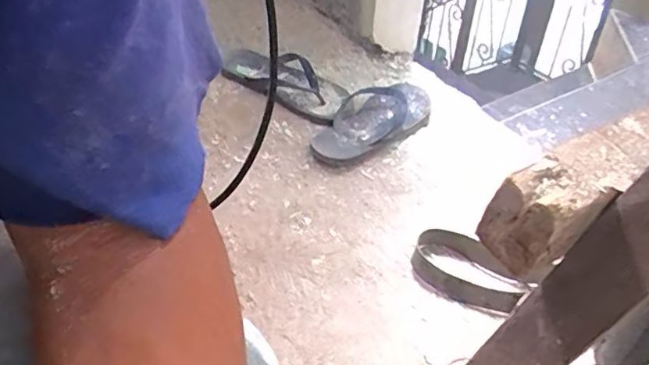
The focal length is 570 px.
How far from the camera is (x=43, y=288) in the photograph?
0.246m

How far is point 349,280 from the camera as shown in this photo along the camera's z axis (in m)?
0.717

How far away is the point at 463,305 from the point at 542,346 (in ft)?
1.101

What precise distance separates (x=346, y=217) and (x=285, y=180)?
0.119 metres

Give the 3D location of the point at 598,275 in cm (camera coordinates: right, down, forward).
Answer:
(15.9, 5.4, 32.9)

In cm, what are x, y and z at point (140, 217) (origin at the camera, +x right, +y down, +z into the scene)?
(-7.8, 1.5, 23.9)

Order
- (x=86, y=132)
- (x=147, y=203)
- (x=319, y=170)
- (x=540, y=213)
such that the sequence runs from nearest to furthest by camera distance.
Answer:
1. (x=86, y=132)
2. (x=147, y=203)
3. (x=540, y=213)
4. (x=319, y=170)

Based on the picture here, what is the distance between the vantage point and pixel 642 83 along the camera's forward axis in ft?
5.162

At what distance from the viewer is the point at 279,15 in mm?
1301

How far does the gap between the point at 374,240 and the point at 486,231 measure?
44.9 cm

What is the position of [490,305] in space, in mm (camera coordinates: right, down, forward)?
(201, 150, 690)

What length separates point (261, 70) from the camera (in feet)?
3.548

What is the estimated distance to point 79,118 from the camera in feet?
0.695

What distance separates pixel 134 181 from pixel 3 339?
12.5 cm

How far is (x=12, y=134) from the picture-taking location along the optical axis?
0.682 ft

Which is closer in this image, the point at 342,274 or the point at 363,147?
the point at 342,274

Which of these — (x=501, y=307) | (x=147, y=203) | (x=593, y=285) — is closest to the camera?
(x=147, y=203)

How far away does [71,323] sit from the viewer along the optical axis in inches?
9.21

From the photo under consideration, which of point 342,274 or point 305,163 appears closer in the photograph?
point 342,274

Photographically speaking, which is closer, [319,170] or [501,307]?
[501,307]

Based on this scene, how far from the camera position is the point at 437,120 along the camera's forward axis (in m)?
1.197

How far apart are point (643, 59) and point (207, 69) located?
80.92 inches

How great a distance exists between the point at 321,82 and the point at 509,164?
0.382 m
